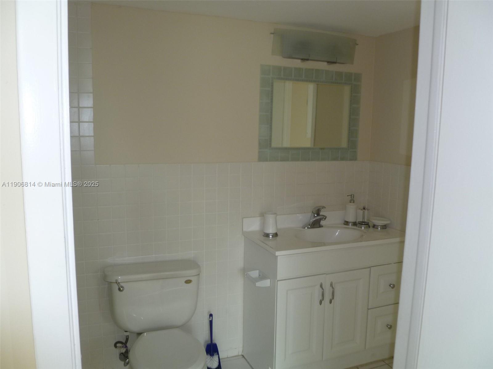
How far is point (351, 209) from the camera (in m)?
2.664
